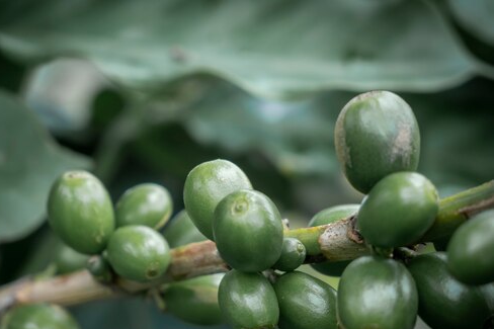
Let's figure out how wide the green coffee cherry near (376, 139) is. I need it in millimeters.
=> ~13 millimeters
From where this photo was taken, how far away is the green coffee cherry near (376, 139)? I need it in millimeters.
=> ~165 millimeters
